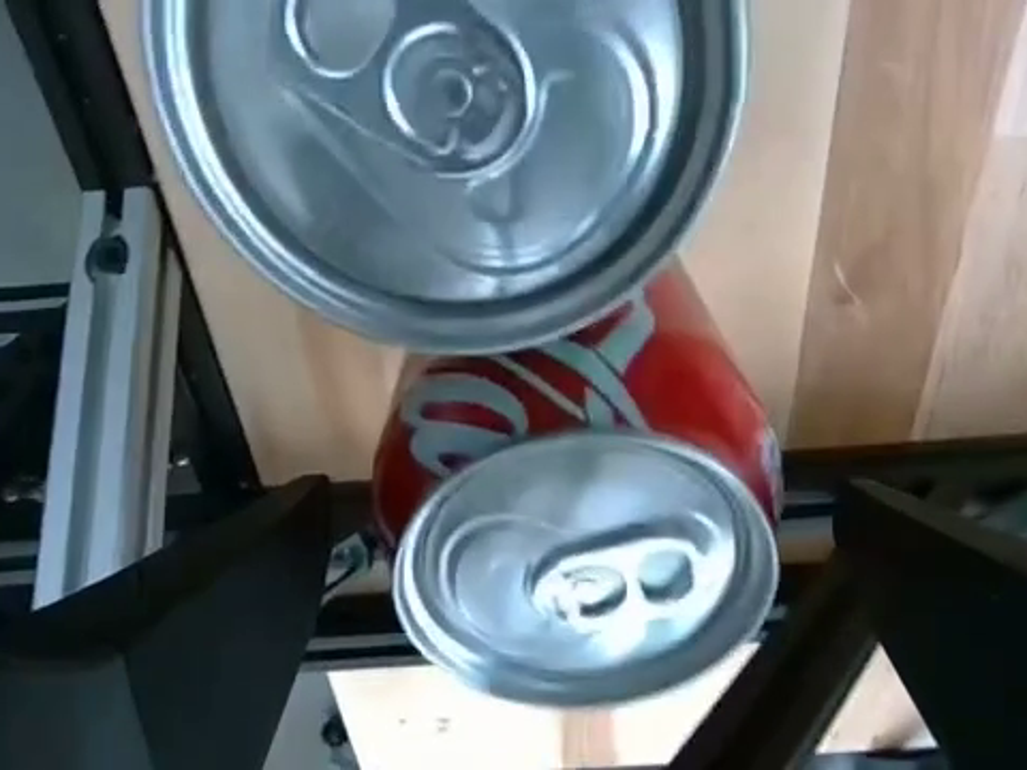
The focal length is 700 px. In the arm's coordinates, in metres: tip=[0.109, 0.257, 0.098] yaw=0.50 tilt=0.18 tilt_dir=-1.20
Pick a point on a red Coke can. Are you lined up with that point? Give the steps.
Red Coke can: pixel (578, 469)
Spot straight below the gripper: (604, 501)
Gap right in the image: about -0.005 m
Gap up in the image: about 0.014 m
Image right, in the arm's axes = (cos(yaw), sin(yaw)) = (cos(0.50), sin(0.50)) = (0.878, 0.479)
Image up, in the arm's axes = (-sin(yaw), cos(yaw)) = (-0.479, 0.878)
Move = gap right * image right + gap up * image up = -0.005 * (0.878, 0.479) + 0.014 * (-0.479, 0.878) = (-0.011, 0.010) m
New position = tip + move = (0.109, 0.257) + (-0.011, 0.010) = (0.098, 0.267) m
Distance to move = sqrt((-0.011)^2 + 0.010^2) = 0.015 m
Lined up (within 0.02 m)? 0.015 < 0.02, so yes
